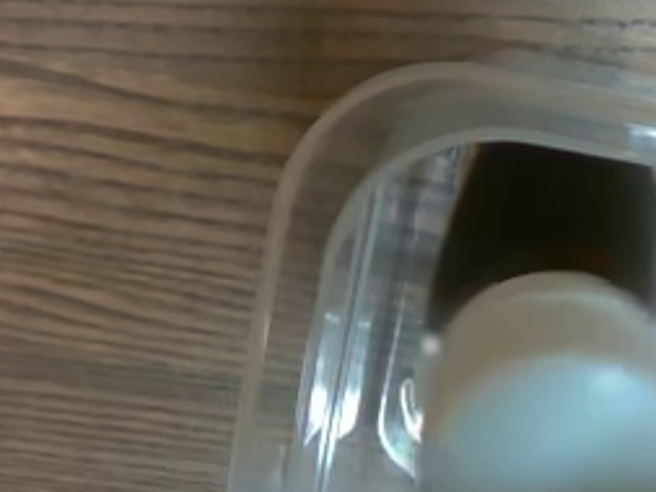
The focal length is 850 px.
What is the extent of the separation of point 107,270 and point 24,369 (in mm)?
36

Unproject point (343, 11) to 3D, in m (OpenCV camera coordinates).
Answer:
(0.004, -0.049, 0.180)

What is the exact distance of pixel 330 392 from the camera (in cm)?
21.3

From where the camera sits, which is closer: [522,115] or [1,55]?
[522,115]

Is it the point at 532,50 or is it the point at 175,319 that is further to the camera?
the point at 175,319

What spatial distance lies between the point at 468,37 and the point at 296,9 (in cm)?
3.6

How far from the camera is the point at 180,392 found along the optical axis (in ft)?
0.722

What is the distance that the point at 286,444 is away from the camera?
8.70 inches

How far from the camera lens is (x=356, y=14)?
0.179m

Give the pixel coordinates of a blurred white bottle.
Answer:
[550,444]

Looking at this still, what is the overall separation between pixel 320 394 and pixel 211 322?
0.104 ft

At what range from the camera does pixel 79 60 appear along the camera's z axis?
0.194 meters

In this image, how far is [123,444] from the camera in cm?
22.9

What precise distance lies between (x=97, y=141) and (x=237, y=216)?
1.34 inches

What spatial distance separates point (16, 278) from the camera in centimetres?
21.6

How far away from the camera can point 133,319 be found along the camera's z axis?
21.5 cm

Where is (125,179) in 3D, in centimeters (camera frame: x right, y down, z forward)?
(-4.4, -1.5, 20.2)
